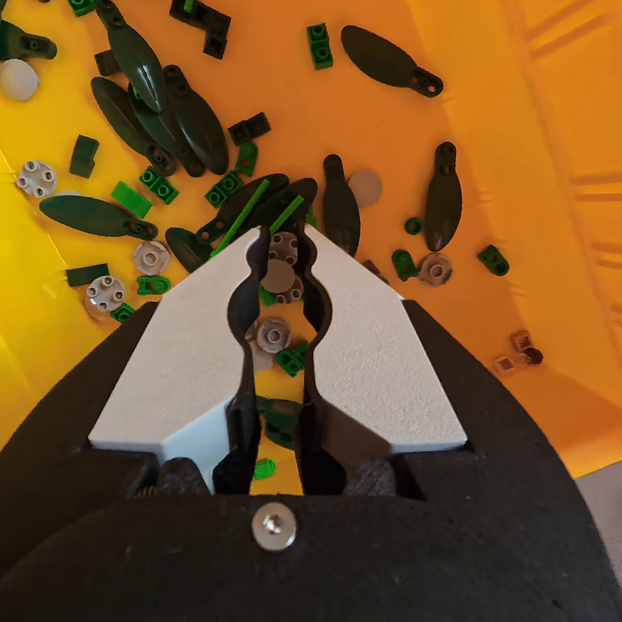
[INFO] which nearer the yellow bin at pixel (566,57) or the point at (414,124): yellow bin at pixel (566,57)
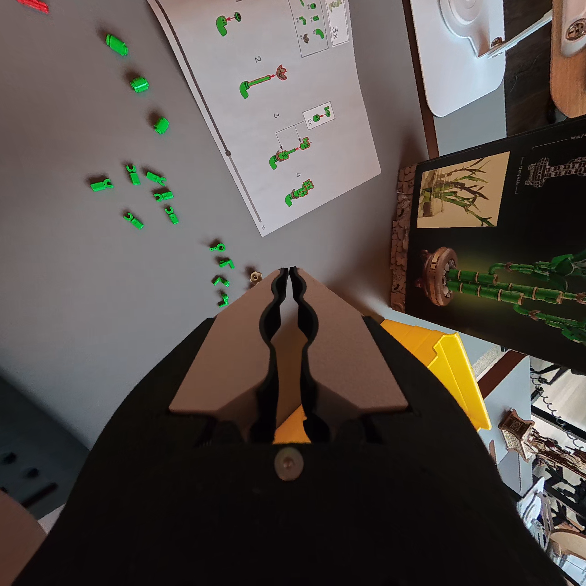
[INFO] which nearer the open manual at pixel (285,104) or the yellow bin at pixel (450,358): open manual
